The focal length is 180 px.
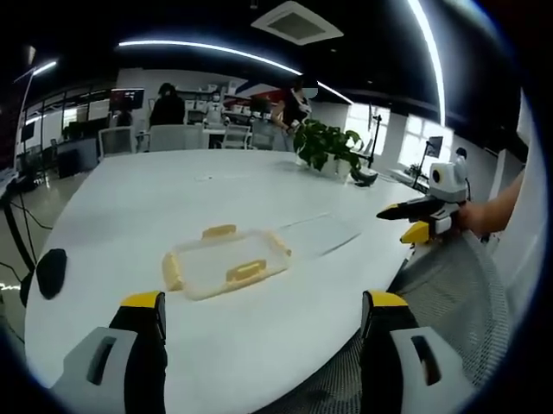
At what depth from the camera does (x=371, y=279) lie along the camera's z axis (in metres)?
0.27

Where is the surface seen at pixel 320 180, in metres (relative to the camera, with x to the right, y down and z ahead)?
(0.216, -0.128, 0.816)

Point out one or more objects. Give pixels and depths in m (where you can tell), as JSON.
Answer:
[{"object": "clear plastic container", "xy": [226, 263]}, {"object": "potted plant", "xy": [327, 142], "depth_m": 0.818}, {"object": "white table", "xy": [173, 190], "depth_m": 0.462}]

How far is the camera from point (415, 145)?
4.07 metres

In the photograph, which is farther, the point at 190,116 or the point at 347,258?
the point at 190,116

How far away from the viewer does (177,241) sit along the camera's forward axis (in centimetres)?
28.1

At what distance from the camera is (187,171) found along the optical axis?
63.5 cm

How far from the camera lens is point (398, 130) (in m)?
4.38

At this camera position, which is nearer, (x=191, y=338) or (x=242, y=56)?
(x=191, y=338)

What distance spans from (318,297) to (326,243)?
14.6 centimetres

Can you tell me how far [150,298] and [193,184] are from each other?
493 millimetres

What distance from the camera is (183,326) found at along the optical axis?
152mm

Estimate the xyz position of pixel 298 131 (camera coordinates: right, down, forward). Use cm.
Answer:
(13.4, -40.6, 89.9)

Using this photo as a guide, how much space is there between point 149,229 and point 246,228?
0.20m

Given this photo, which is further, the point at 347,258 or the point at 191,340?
the point at 347,258

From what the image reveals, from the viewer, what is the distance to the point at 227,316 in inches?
7.09

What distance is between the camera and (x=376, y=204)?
2.190 ft

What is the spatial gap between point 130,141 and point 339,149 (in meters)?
2.22
